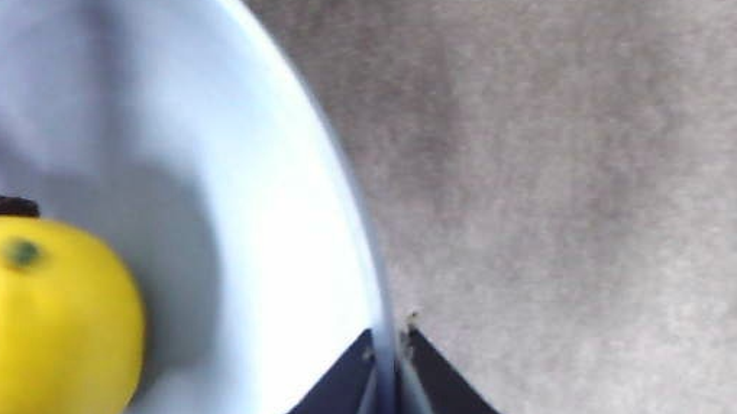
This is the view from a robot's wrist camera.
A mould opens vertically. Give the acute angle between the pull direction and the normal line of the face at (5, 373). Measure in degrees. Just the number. 70
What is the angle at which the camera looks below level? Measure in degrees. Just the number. 59
